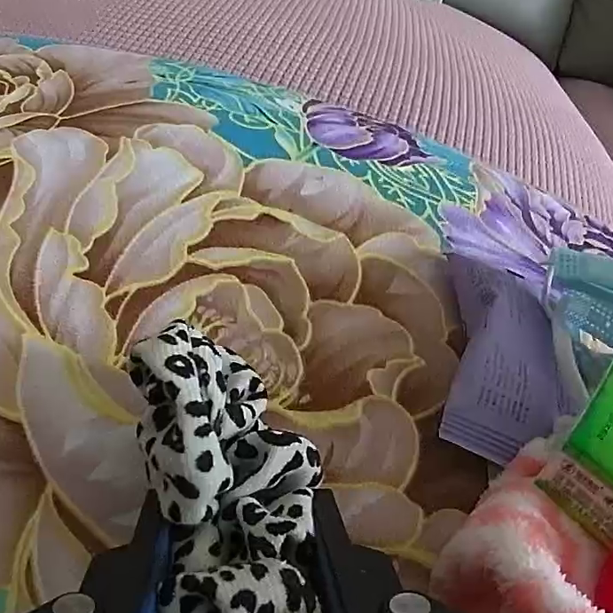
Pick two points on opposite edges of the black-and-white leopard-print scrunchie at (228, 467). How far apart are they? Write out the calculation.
Real size ≈ 2.9 cm
Edge pixels: (165, 519), (313, 506)
Size in pixels = sqrt((313 - 165)^2 + (519 - 506)^2) = 149 px
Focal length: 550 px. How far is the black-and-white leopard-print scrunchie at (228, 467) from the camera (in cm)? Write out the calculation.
Depth = focal length * real size / size in pixels = 550 * 2.9 / 149 = 10.7 cm
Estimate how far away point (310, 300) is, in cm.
19.1
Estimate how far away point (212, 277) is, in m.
0.19
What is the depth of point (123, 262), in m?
0.18
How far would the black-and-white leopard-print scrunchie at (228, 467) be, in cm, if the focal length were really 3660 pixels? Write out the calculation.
Depth = focal length * real size / size in pixels = 3660 * 2.9 / 149 = 71.2 cm
